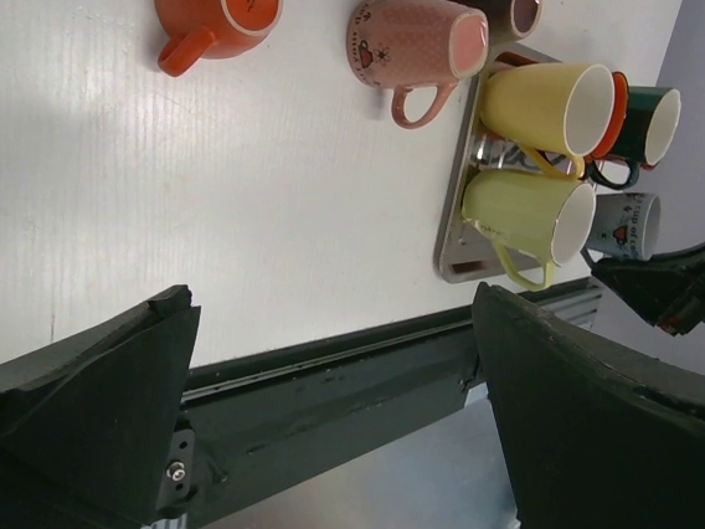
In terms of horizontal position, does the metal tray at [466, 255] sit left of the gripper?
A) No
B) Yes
A
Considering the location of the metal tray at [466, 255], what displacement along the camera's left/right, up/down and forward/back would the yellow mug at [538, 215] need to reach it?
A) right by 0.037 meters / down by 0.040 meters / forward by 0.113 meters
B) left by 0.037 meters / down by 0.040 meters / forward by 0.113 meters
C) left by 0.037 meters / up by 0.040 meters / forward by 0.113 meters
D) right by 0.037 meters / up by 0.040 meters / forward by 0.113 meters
B
